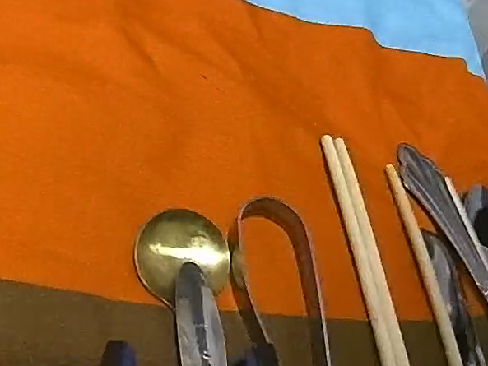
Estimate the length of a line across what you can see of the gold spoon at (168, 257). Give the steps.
True size ≈ 2.7 cm
Edges: (135, 267), (226, 241)
Size in pixels = sqrt((226 - 135)^2 + (267 - 241)^2) = 95 px
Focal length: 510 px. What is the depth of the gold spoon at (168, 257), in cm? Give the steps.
Depth = focal length * true size / size in pixels = 510 * 2.7 / 95 = 14.5 cm
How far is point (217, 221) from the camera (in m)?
0.156
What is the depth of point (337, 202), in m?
0.176
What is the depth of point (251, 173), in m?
0.170
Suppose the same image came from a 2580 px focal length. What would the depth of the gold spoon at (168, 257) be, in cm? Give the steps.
Depth = focal length * true size / size in pixels = 2580 * 2.7 / 95 = 73.3 cm
